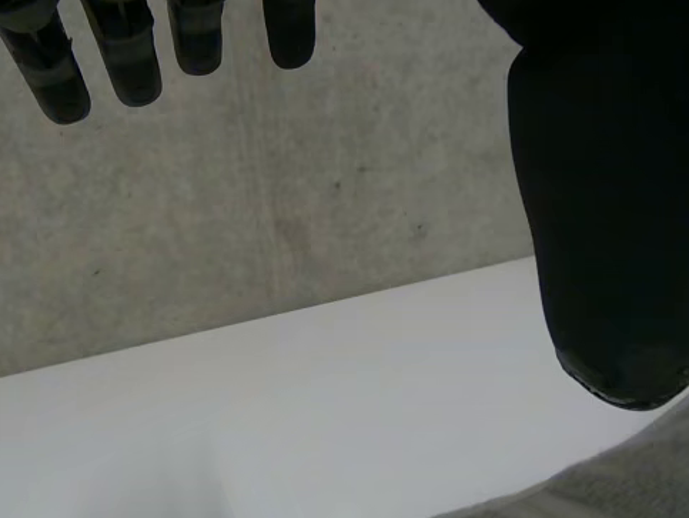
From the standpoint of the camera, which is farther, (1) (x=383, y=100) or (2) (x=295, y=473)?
(1) (x=383, y=100)

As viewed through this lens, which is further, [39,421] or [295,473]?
[39,421]

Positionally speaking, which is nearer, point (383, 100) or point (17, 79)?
point (17, 79)

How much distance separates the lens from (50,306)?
626 millimetres

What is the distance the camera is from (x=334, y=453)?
0.440m

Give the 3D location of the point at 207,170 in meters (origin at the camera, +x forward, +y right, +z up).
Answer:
(0.662, -0.163, 0.105)

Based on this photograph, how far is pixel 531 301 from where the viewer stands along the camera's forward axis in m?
0.708

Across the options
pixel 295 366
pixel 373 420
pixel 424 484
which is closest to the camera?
pixel 424 484

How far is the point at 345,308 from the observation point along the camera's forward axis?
727 millimetres

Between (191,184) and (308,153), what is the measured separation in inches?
5.90

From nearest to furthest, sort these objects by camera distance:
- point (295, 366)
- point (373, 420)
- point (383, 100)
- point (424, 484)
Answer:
point (424, 484) < point (373, 420) < point (295, 366) < point (383, 100)

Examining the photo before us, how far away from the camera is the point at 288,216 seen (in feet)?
2.331

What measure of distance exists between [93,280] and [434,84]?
49.4 centimetres

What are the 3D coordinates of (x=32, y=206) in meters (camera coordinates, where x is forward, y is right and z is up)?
(0.599, -0.345, 0.059)

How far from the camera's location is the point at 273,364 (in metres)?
0.589

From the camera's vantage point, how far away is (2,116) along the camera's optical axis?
57.1 cm

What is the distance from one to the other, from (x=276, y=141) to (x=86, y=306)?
0.982 feet

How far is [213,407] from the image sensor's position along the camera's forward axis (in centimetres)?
51.2

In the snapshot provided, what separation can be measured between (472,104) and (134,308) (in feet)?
1.693

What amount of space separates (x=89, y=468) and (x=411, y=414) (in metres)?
0.272

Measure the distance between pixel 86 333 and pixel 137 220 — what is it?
14.9 centimetres

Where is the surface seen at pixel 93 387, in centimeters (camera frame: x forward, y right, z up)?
(57.2, -26.6, -13.6)

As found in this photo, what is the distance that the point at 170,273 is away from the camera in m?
0.669
